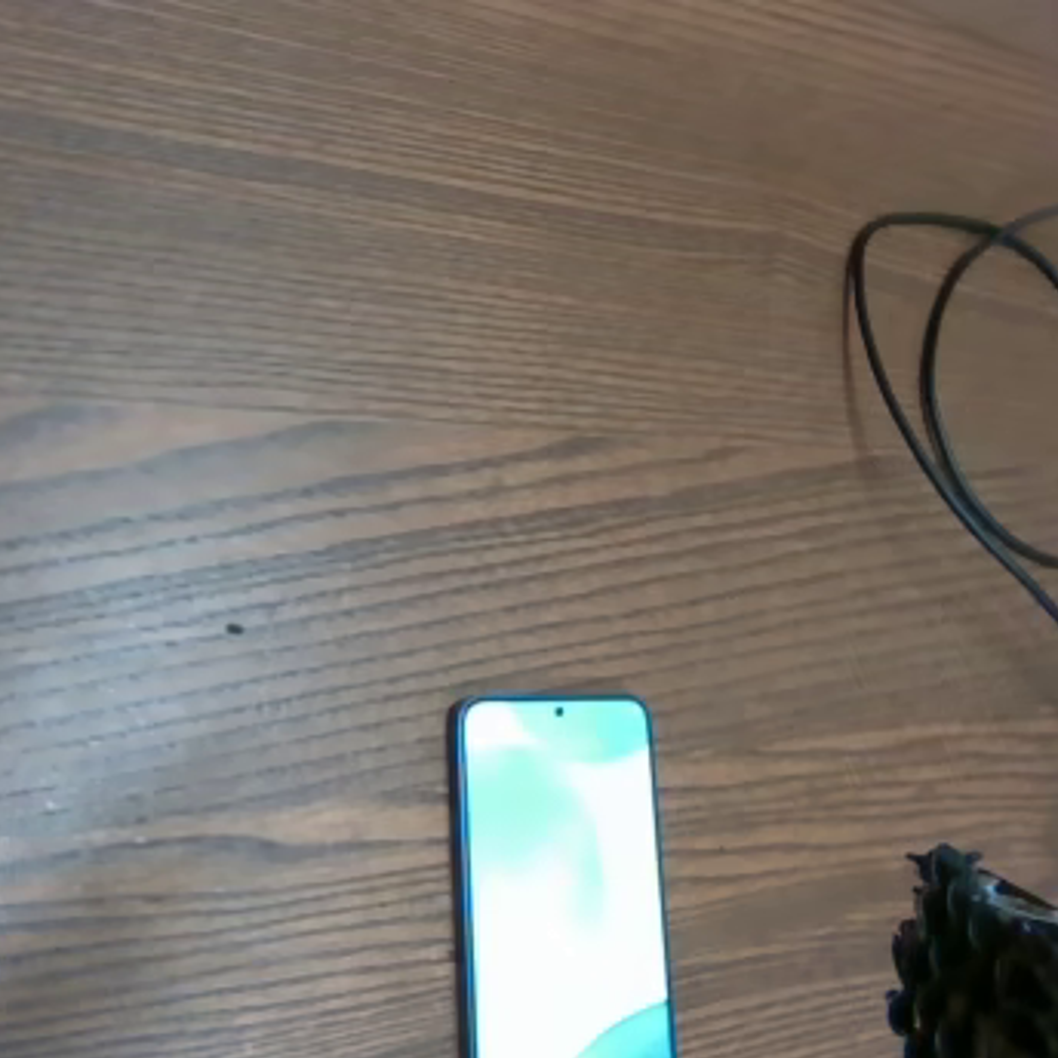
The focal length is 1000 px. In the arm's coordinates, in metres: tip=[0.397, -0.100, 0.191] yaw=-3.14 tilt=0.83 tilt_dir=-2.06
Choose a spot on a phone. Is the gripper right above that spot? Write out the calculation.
Phone: at (558, 896)
Going straight down, the gripper lands at: (99, 845)
Error right in the image ≈ 0.140 m
Error up in the image ≈ -0.015 m
Image right, in the arm's axes = (cos(yaw), sin(yaw)) = (cos(-3.14), sin(-3.14)) = (-1.000, -0.002)
Image up, in the arm's axes = (-sin(yaw), cos(yaw)) = (0.002, -1.000)
Move = error right × image right + error up × image up = 0.140 × (-1.000, -0.002) + (-0.015) × (0.002, -1.000) = (-0.140, 0.015) m
Goal = tip + move = (0.397, -0.100) + (-0.140, 0.015) = (0.257, -0.085) m
Length of the move = √((-0.140)² + 0.015²) = 0.141 m
Lined up (within 0.02 m)? 0.141 ≥ 0.02, so no
